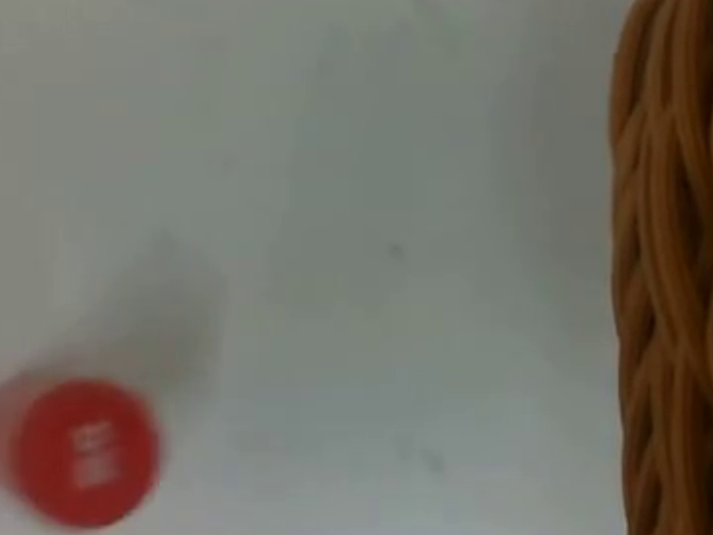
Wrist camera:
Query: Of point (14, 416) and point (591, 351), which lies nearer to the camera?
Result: Point (14, 416)
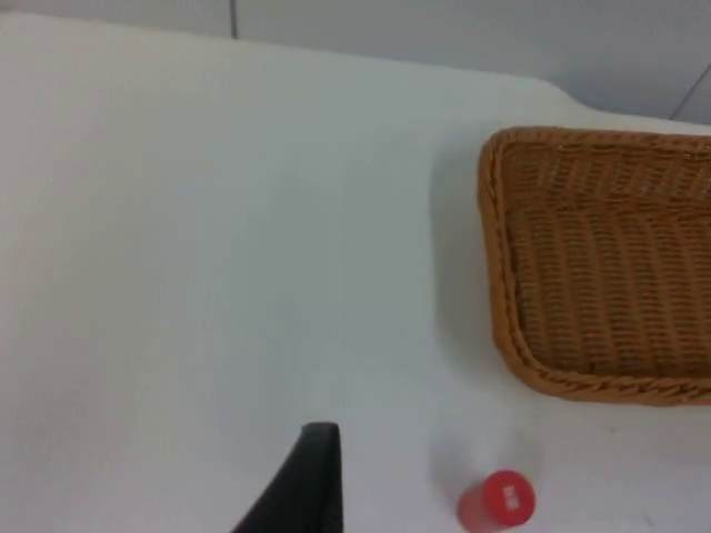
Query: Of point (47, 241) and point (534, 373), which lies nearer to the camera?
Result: Point (534, 373)
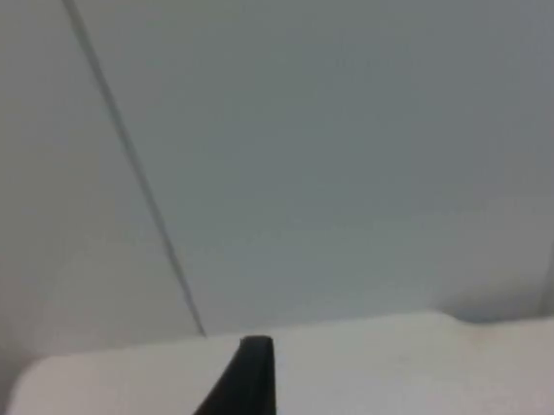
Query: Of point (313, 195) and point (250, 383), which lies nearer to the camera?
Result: Point (250, 383)
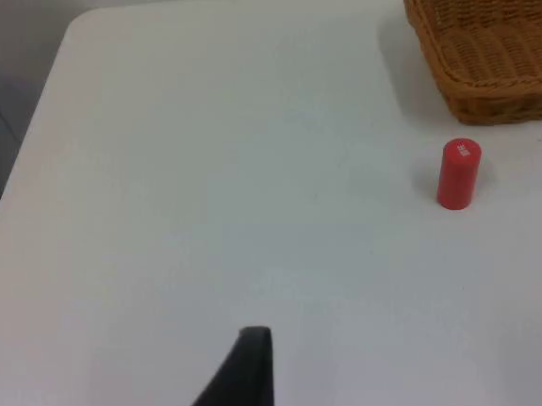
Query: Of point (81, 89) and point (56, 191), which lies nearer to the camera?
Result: Point (56, 191)
